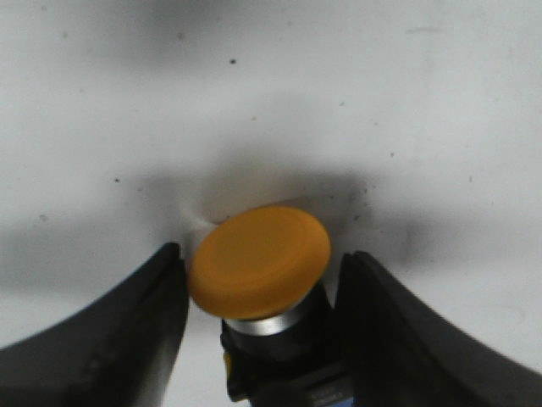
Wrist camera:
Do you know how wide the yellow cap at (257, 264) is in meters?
About 0.04 meters
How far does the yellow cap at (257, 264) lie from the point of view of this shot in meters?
About 0.10 meters
